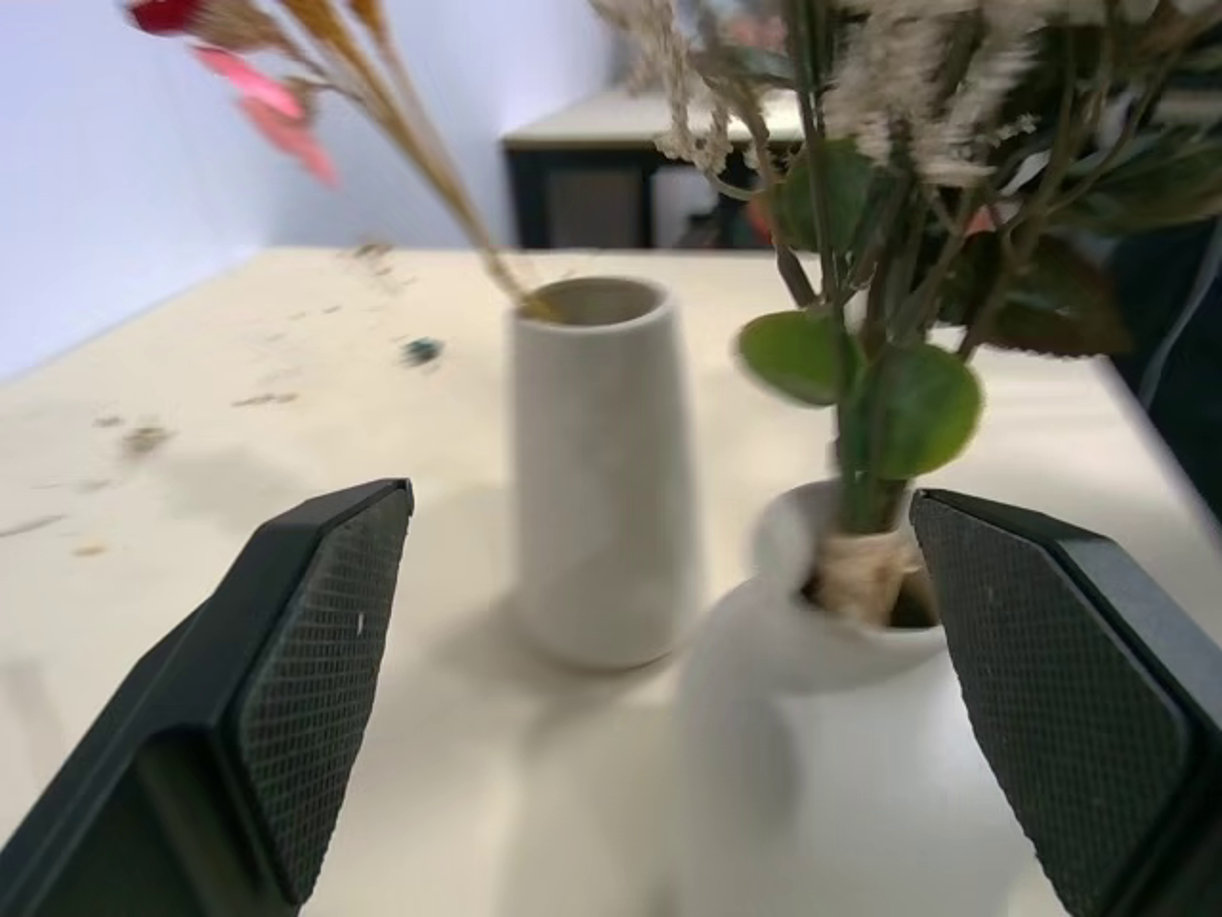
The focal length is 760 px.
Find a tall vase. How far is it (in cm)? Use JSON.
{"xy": [604, 478], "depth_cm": 26.6}
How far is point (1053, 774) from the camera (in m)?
0.07
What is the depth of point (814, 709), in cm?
14.4
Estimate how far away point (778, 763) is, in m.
0.15
